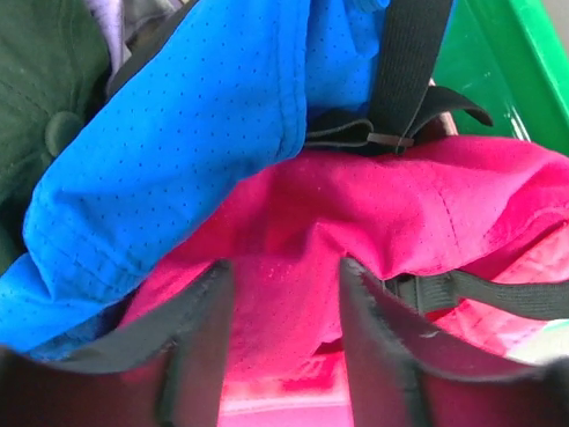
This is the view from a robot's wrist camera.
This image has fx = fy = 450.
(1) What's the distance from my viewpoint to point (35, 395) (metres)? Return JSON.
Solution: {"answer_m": 0.039}
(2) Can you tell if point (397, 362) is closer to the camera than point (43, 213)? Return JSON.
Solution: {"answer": true}
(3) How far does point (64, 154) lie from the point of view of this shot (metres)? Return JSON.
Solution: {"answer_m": 0.109}
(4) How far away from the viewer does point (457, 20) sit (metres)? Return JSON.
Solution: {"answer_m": 0.253}
